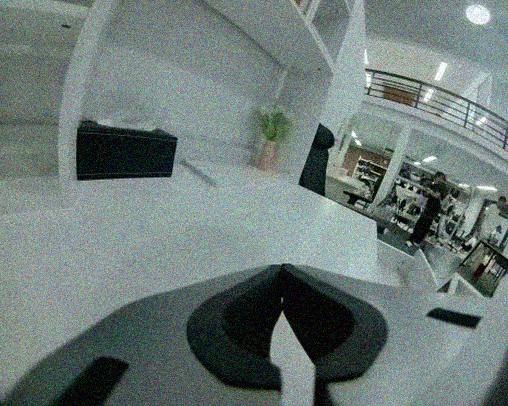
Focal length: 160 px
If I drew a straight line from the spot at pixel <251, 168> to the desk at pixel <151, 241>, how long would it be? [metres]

0.544 m.

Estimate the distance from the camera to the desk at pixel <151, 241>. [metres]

0.193 m.

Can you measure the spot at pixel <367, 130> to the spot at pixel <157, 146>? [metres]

4.960 m.

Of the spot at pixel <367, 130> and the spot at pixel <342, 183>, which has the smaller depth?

The spot at pixel <342, 183>.

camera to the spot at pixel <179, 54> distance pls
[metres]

0.351 m.

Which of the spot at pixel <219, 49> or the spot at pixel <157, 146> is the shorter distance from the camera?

The spot at pixel <157, 146>.

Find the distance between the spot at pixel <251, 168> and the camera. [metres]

0.688 m.

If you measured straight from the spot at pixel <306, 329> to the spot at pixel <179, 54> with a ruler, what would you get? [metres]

0.613 m.

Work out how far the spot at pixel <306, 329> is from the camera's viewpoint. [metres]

0.080 m.

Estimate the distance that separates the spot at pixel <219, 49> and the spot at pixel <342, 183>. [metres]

1.555 m.

